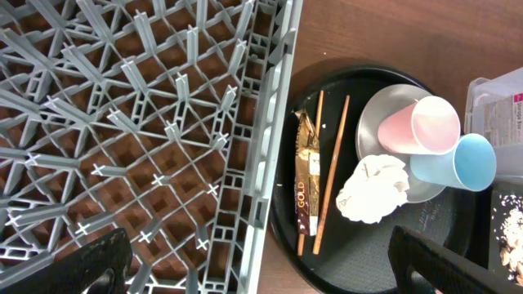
[request] Which is positioned farther from the gripper's fingertips, the small pale blue cup located at (462,170) or the white tissue?
[reply] The small pale blue cup.
[request] Which of the two, the pink cup located at (420,131) or the plate located at (396,96), is closer to the gripper's fingertips right now?
[reply] The pink cup.
